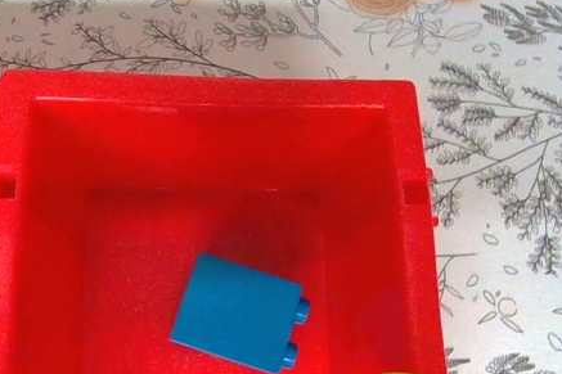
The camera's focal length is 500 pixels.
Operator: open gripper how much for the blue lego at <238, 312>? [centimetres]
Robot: 3.8 cm
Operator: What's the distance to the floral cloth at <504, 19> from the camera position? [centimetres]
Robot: 24.8 cm
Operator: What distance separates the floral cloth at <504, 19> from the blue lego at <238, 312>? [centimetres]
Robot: 20.3 cm
